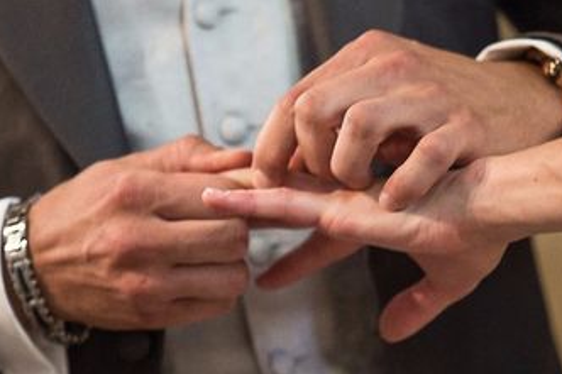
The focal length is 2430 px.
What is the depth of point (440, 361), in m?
1.291
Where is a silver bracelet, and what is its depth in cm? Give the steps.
Position in the image: (29, 280)
Edges: (7, 210), (60, 344)
Size in the image = √((60 − 7)² + (344 − 210)²) = 144 px
Actual size ≈ 7.2 cm
Depth = focal length × actual size / size in the image = 2430 × 7.2 / 144 = 121.5 cm
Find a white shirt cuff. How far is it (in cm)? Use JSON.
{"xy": [4, 325], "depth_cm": 122.4}
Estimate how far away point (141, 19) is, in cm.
127.5
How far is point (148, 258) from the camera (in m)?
1.193
